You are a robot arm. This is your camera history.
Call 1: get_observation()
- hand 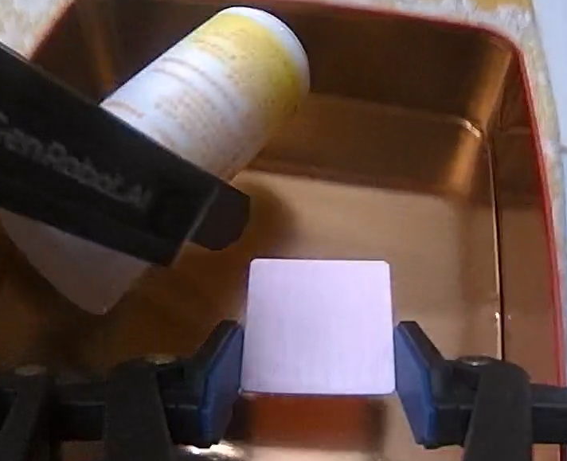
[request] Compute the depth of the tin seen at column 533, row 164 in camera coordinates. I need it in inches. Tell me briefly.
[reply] Its depth is about 6.8 in.
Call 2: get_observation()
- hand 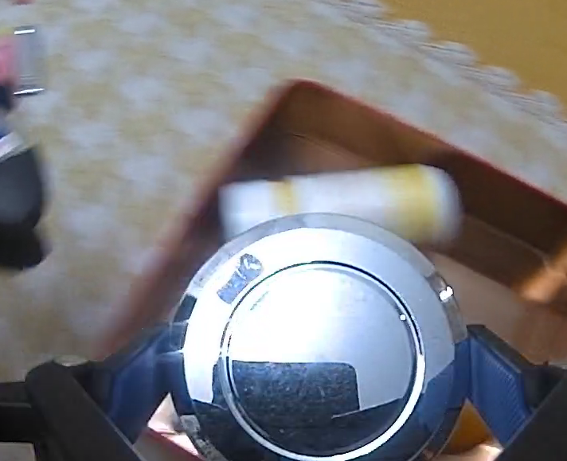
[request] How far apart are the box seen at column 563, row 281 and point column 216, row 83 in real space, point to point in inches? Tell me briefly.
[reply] 9.2 in
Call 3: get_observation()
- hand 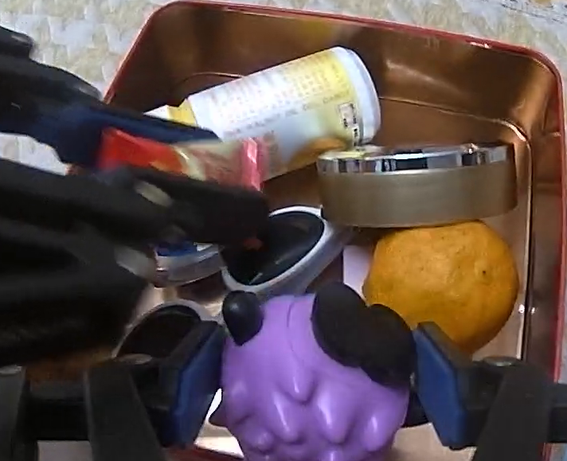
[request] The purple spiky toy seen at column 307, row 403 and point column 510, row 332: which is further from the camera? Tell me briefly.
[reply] Point column 510, row 332 sits farther back.
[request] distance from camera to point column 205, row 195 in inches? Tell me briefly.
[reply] Point column 205, row 195 sits about 5.7 in away.
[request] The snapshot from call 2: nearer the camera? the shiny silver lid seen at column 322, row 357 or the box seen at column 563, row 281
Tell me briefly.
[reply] The shiny silver lid is nearer.
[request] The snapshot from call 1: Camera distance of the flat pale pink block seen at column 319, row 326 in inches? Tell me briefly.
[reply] Looks like 5.8 in.
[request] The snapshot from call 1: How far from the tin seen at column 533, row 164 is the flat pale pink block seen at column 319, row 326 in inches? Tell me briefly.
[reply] Close to 3.4 in.
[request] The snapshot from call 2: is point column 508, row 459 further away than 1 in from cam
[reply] yes
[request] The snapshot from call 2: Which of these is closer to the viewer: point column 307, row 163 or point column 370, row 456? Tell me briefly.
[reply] Looks like point column 370, row 456.
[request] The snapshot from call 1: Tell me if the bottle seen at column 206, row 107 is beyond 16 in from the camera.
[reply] no
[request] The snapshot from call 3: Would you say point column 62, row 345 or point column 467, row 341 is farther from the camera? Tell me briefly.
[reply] Point column 467, row 341, it's more distant.
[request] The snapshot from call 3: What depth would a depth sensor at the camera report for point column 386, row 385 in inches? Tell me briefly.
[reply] Approximately 4.9 in.
